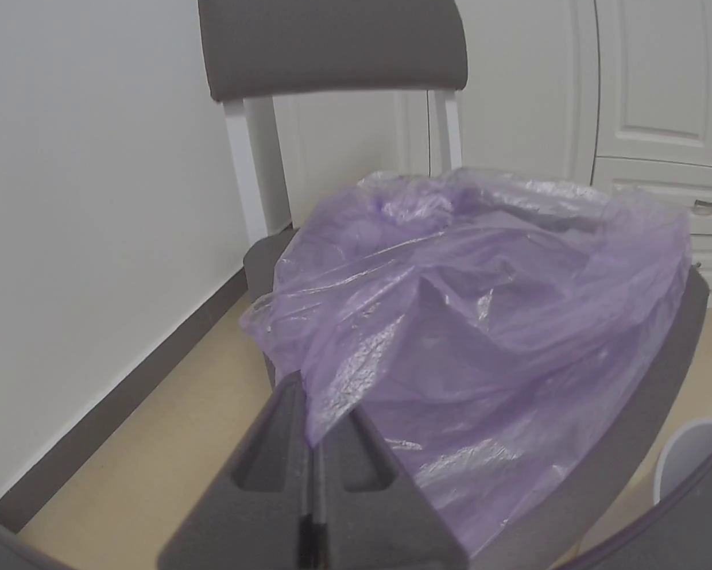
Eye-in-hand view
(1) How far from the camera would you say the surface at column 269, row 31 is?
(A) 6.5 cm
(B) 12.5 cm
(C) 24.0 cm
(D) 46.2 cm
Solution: (C)
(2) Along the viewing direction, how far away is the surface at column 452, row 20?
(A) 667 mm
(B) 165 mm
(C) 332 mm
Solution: (C)
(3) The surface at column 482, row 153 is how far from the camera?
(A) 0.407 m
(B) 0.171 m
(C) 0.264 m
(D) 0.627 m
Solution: (D)
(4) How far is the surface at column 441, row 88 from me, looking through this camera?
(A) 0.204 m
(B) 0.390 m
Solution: (B)
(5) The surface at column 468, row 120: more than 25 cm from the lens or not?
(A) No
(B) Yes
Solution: (B)
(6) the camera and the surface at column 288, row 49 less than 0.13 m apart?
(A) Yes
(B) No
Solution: (B)
